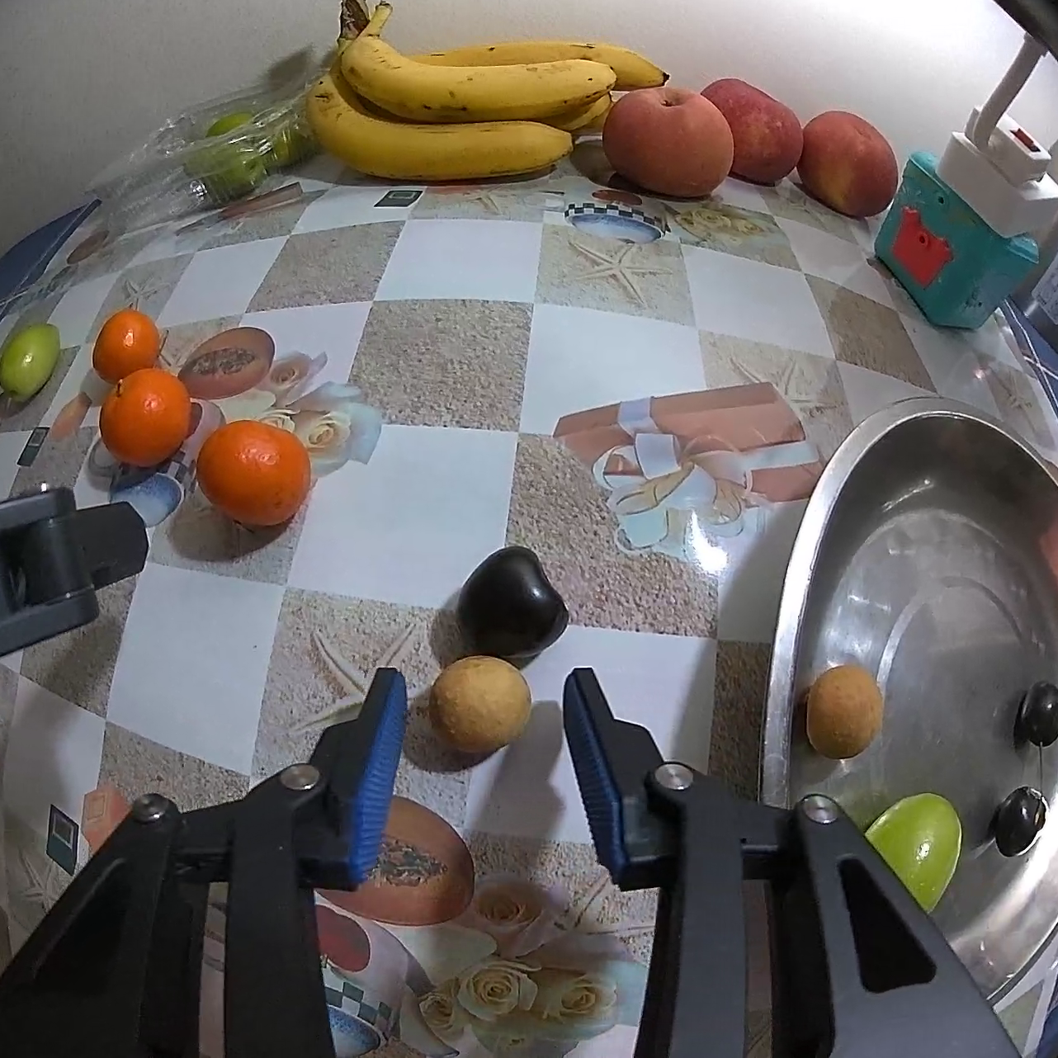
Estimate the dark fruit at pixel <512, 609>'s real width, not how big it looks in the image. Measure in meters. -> 0.026 m
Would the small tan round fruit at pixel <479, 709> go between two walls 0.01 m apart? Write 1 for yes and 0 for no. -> 0
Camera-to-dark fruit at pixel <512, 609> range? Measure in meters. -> 0.124 m
